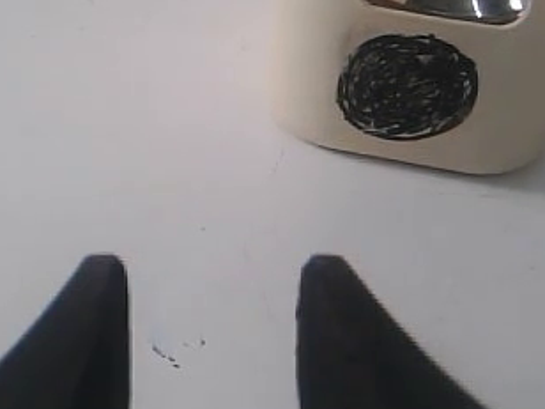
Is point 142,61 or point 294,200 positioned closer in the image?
point 294,200

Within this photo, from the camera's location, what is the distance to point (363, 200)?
0.449m

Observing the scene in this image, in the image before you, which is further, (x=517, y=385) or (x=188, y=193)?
(x=188, y=193)

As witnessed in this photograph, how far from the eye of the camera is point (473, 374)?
0.367 meters

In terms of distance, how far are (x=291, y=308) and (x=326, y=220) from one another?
6.5 cm

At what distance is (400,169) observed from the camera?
475mm

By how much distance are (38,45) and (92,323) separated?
468 mm

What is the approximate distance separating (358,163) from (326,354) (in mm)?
378

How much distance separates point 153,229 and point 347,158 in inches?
4.90

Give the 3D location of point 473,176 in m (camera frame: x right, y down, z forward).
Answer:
(0.107, -0.016, 0.480)

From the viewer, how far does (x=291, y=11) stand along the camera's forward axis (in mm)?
430

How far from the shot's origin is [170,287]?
0.379 m

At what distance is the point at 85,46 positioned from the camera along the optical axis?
538 millimetres

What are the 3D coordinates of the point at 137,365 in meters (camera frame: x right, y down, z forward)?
(-0.052, 0.061, 0.345)

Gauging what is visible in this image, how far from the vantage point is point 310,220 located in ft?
1.410

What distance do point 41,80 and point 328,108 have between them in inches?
6.76

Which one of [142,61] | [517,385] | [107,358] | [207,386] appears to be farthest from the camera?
[142,61]

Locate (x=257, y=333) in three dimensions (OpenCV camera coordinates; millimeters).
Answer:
(-7, 52, 367)

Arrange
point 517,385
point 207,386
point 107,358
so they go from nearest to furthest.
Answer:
point 107,358 < point 207,386 < point 517,385

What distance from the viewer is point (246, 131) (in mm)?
485

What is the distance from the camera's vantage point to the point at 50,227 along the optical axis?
398 millimetres

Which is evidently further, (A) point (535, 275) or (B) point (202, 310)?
(A) point (535, 275)

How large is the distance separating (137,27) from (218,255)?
229 millimetres
